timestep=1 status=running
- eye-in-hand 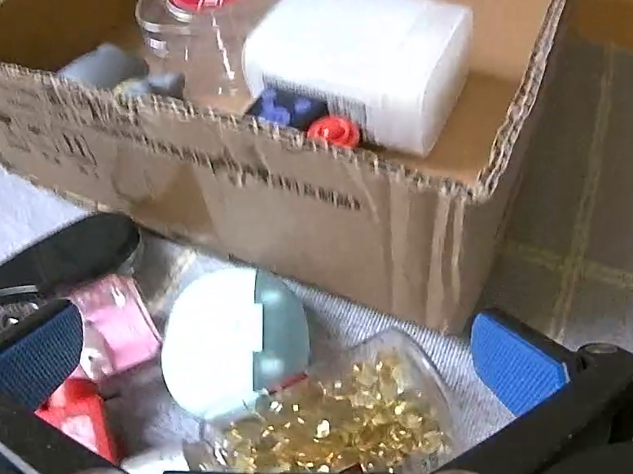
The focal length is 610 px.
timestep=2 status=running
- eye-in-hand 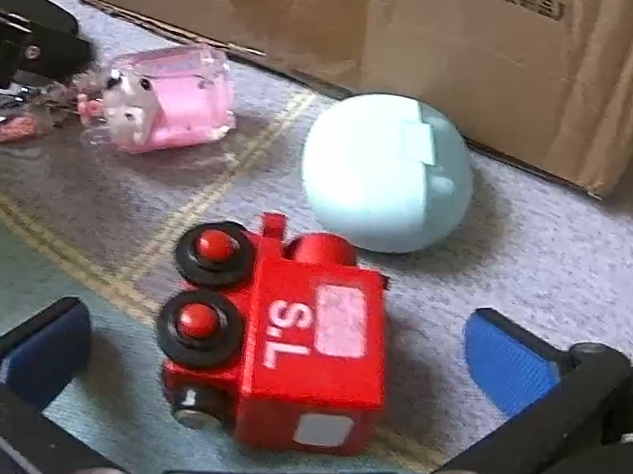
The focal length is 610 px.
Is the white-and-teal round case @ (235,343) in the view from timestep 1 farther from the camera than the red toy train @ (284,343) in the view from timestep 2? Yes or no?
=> Yes
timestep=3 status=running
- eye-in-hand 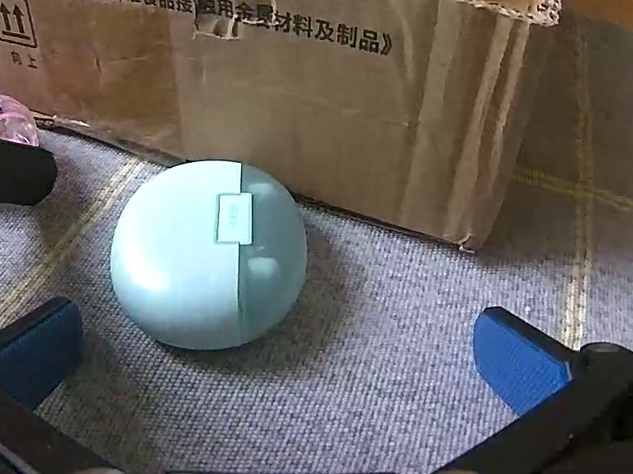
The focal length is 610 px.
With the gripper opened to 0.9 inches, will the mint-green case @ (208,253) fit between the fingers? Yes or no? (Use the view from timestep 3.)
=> No
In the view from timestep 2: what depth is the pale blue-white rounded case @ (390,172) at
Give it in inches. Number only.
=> 6.6
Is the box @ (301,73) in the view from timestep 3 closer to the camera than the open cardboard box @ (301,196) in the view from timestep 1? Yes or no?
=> Yes
